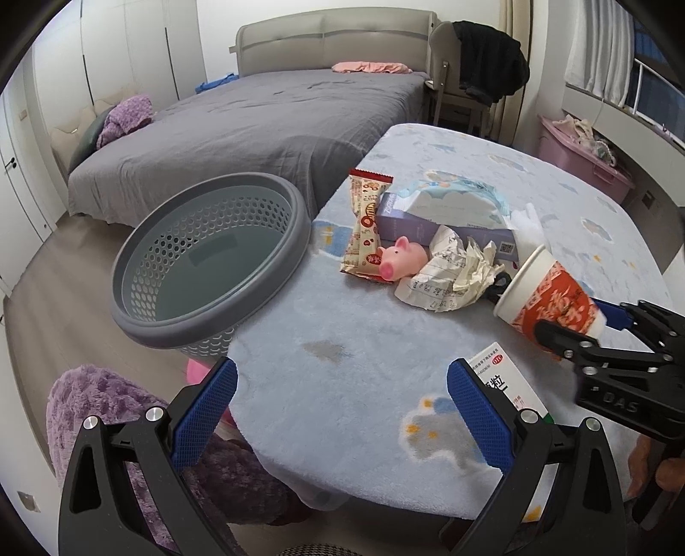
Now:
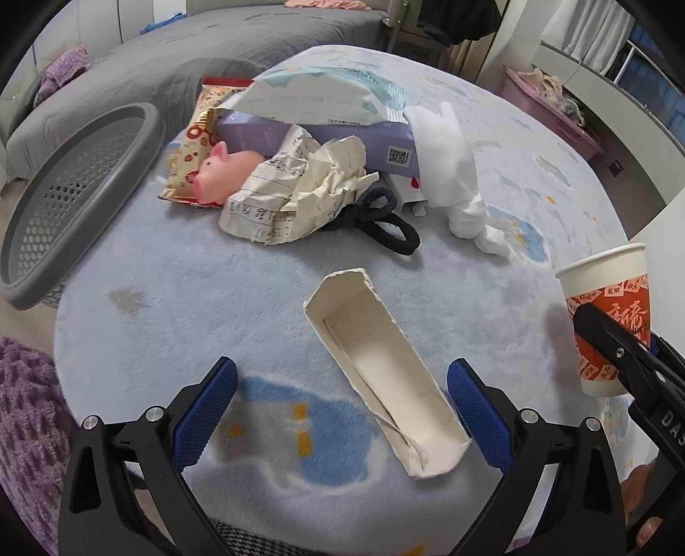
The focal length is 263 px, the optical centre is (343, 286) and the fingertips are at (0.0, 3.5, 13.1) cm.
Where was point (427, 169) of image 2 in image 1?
[526, 258]
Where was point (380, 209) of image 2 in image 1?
[502, 286]
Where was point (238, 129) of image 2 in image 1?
[394, 221]
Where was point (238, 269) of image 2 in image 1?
[419, 329]
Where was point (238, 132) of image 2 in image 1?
[393, 224]
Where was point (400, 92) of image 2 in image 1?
[503, 198]
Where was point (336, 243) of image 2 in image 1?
[474, 310]
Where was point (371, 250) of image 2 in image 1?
[495, 314]
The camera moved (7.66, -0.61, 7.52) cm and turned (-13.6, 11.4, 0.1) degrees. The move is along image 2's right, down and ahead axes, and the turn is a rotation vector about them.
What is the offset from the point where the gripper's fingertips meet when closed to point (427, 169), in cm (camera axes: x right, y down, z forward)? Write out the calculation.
Match in image 1: (526, 258)
Lens distortion: too large to triangulate
Estimated depth ≈ 13.7 cm
Right of the camera ≈ 4.9 cm
Down from the camera ≈ -6.8 cm
From the fingertips = (right, down, depth) − fingertips = (4.9, -6.8, 13.7) − (0.0, 3.5, 13.1) = (4.9, -10.3, 0.6) cm
If I closed now, would that point be between the fingertips? no
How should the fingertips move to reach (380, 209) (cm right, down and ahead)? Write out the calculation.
Match in image 1: (502, 286)
Lens distortion: too large to triangulate
Estimated depth ≈ 14.4 cm
Right of the camera ≈ 2.1 cm
Down from the camera ≈ -4.4 cm
From the fingertips = (right, down, depth) − fingertips = (2.1, -4.4, 14.4) − (0.0, 3.5, 13.1) = (2.1, -7.9, 1.3) cm
If I closed now, would that point be between the fingertips? no
